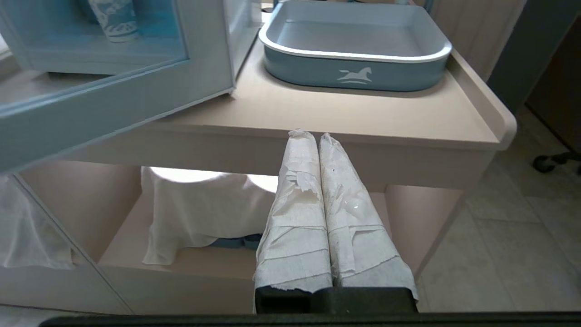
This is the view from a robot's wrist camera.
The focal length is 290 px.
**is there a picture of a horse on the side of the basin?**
yes, a white one

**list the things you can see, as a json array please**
["blue-grey basin", "taped gripper fingers", "pale cabinet top", "glass-paned door", "patterned cup", "white cloth", "tiled floor", "black caster wheel"]

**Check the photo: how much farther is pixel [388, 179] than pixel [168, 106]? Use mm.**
approximately 63 mm

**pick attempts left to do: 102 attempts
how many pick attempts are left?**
there are 102 attempts left.

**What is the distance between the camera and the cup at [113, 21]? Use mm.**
approximately 477 mm

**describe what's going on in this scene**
a gripper with fingers wrapped in white tape is pointing at a pale cabinet or table. a blue-grey basin sits on top, and a glass-paned door is swung open on the left. white cloth hangs in the open space underneath, and there's a tiled floor off to the right.

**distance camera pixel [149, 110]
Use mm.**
approximately 396 mm

